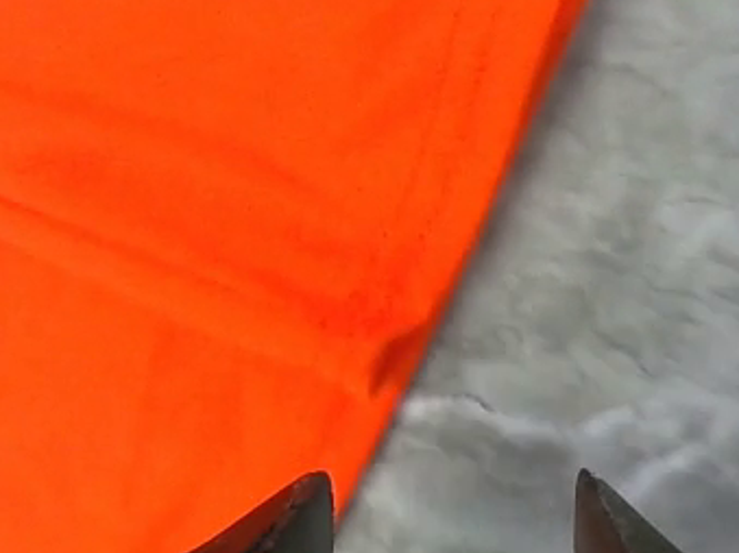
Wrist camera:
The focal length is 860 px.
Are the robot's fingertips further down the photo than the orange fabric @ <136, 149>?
Yes.
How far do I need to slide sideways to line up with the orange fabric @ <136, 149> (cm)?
Left: 6.2 centimetres.
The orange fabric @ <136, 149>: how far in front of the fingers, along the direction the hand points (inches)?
Approximately 2.4 inches.
